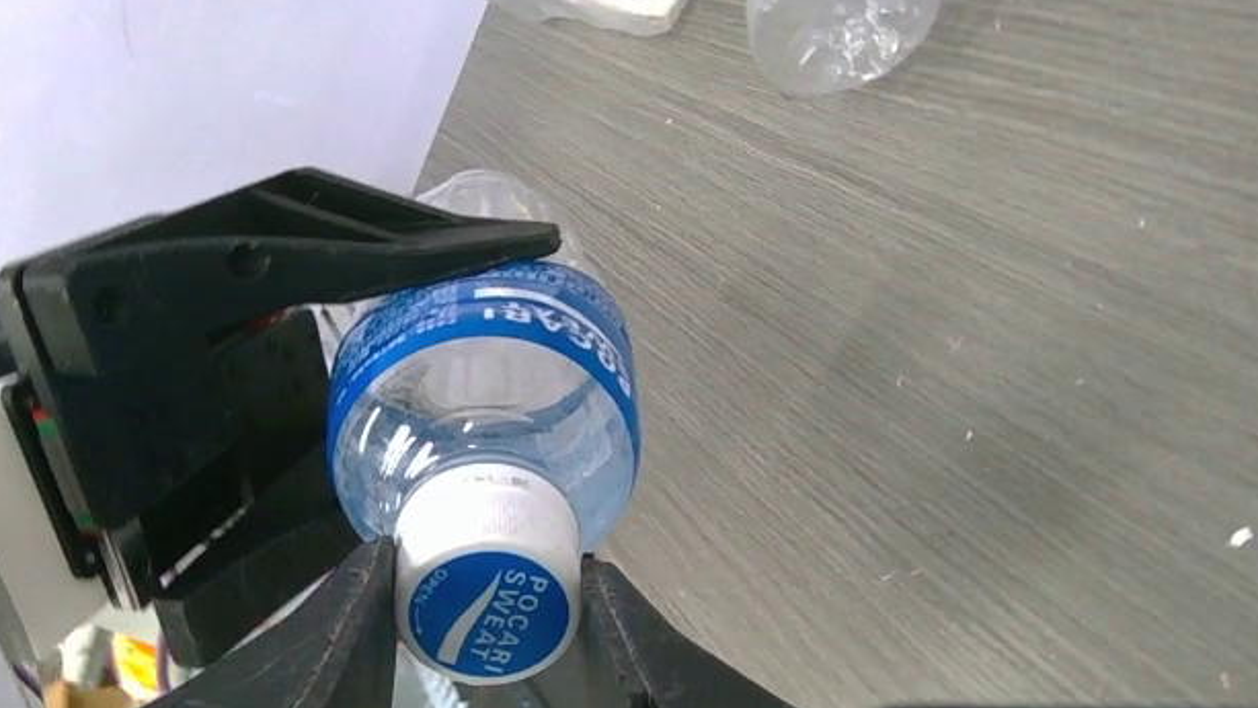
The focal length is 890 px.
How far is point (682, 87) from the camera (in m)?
0.445
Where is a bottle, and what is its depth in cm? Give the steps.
Position in the image: (485, 411)
Opposite edges: (352, 520), (638, 430)
Apparent size = sqrt((638 - 352)^2 + (520 - 430)^2) = 300 px
Real size ≈ 5.9 cm
Distance = focal length * real size / apparent size = 890 * 5.9 / 300 = 17.5 cm
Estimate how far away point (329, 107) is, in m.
0.701
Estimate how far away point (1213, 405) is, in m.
0.239
